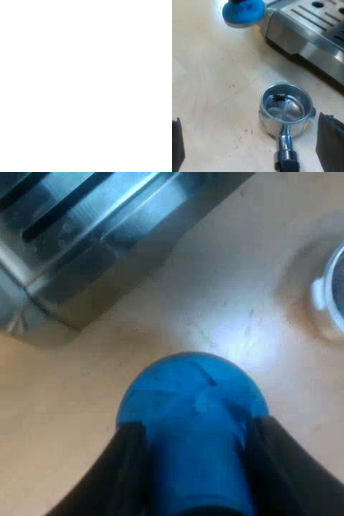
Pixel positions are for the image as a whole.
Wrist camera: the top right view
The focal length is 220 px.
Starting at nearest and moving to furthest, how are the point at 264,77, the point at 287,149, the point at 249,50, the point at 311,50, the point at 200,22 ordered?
1. the point at 287,149
2. the point at 311,50
3. the point at 264,77
4. the point at 249,50
5. the point at 200,22

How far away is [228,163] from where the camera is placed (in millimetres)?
241

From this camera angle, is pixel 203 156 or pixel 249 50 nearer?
pixel 203 156

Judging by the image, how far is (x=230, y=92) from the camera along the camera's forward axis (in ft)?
0.997

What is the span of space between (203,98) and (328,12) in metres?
0.218

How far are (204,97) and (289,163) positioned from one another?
146 millimetres

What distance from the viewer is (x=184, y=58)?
0.348 meters

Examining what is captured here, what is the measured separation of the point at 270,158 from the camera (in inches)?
9.60

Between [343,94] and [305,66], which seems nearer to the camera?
[343,94]

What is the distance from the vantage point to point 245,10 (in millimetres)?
242

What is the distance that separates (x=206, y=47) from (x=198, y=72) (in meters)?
0.059

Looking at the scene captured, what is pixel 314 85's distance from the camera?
0.311 m

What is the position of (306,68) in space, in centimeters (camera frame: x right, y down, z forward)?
(7.3, -2.7, 33.2)

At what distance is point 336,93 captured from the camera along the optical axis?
0.991 feet

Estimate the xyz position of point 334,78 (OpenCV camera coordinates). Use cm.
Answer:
(9.8, -0.9, 28.7)

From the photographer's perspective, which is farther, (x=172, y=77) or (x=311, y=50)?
(x=172, y=77)

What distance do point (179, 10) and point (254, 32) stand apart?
6.55 inches

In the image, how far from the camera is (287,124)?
22.9 cm

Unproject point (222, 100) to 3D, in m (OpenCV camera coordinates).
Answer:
(-0.048, 0.019, 0.296)

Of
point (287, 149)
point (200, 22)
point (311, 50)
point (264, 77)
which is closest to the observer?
point (287, 149)

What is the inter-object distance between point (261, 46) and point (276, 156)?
194 millimetres

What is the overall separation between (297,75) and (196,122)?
0.157 m

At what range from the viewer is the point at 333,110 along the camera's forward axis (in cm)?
28.5
